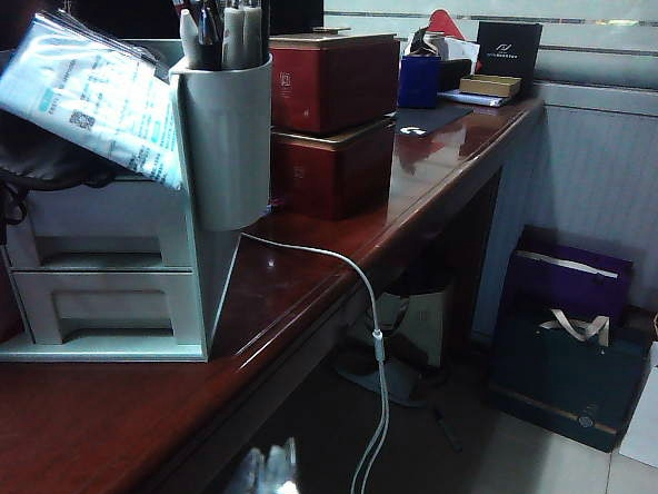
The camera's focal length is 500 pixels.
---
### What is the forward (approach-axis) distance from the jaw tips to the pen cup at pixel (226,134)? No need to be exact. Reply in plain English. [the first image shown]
About 22 centimeters.

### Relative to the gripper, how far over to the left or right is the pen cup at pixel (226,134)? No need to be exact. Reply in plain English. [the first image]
I'd say 4 centimeters left.

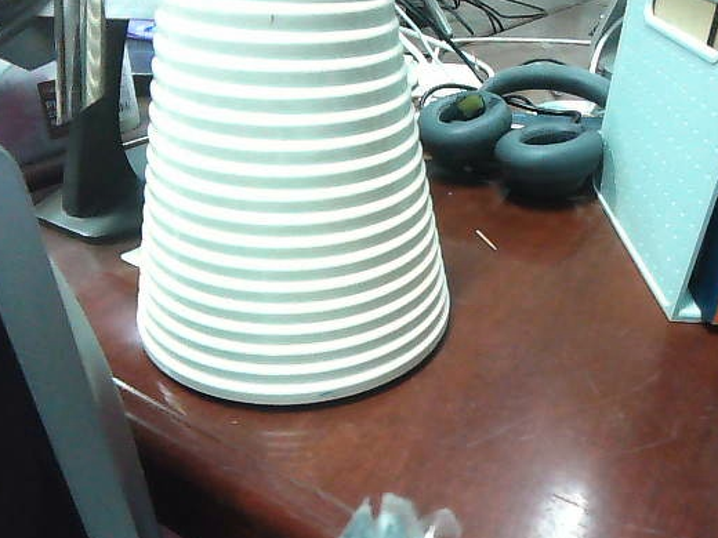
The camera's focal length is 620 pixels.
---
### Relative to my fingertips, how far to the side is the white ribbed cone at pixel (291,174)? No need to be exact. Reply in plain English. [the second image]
Estimate: 5 centimeters left.

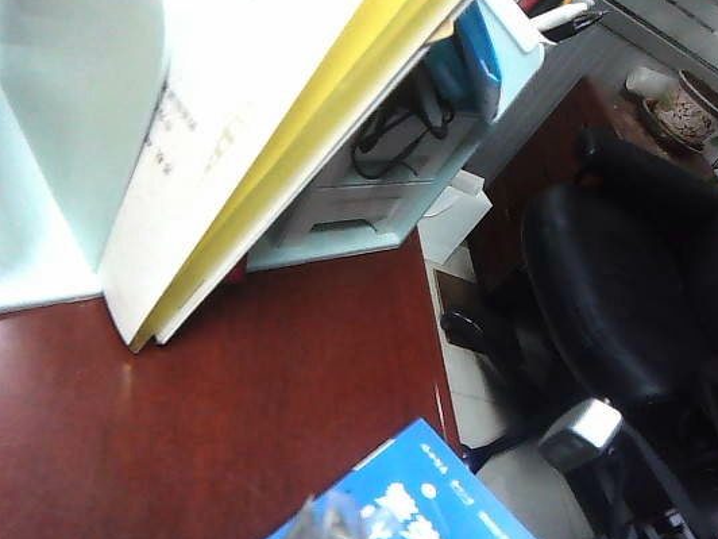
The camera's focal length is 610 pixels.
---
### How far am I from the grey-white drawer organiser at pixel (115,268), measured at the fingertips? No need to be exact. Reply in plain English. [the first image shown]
26 centimeters in a straight line.

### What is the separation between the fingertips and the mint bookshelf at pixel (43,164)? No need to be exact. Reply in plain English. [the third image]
Around 33 centimeters, I'd say.

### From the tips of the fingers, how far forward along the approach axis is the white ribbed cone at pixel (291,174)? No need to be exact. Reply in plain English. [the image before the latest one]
19 centimeters from the fingertips.

